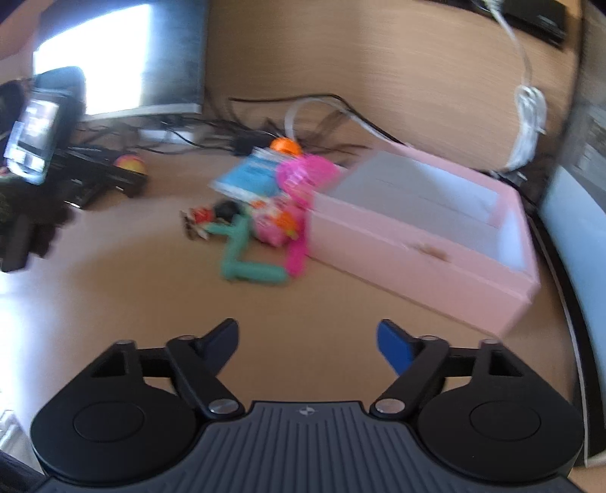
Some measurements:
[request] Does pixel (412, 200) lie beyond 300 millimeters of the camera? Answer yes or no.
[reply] yes
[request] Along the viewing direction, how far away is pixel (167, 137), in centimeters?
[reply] 50.2 centimeters
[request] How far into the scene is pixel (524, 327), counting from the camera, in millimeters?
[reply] 206 millimeters
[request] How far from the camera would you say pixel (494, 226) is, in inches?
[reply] 12.8 inches
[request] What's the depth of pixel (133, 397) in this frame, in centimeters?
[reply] 5.2 centimeters
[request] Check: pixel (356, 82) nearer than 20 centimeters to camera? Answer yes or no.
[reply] no
